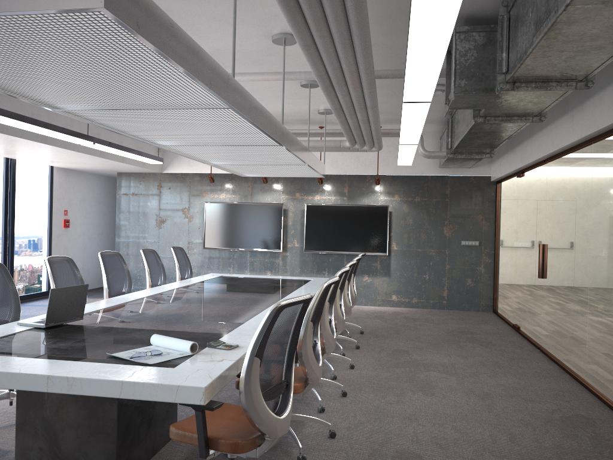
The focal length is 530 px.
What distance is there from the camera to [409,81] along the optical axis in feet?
11.1

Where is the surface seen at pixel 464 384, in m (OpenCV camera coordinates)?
(1.56, 1.52, 5.22)

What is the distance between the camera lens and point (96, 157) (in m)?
8.57

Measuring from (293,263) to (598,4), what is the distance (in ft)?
26.9

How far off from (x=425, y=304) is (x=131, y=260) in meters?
6.03

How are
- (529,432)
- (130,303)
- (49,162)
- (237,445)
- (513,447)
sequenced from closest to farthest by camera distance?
1. (237,445)
2. (513,447)
3. (529,432)
4. (130,303)
5. (49,162)

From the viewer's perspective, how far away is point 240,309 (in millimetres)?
4759

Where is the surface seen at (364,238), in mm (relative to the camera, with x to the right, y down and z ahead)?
(1104, 166, 10150)

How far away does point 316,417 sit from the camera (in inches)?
165

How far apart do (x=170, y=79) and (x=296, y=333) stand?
1.58m

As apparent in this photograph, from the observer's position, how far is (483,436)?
3.90 m

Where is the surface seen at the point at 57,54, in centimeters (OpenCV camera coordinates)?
(-121, -85, 258)

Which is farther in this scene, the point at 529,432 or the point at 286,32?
the point at 286,32

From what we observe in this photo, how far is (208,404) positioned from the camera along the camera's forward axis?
2.55m

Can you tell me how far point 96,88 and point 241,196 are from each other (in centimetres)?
745

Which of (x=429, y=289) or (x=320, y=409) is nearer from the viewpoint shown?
(x=320, y=409)

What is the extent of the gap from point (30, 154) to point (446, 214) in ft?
23.8

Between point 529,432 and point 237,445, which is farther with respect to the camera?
point 529,432

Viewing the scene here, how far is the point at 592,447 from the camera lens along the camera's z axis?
3746mm

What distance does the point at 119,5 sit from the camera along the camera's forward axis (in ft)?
6.76

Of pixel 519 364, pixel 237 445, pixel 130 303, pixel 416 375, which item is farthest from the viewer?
pixel 519 364

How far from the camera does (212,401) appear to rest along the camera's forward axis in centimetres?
259

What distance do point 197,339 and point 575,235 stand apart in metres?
4.22
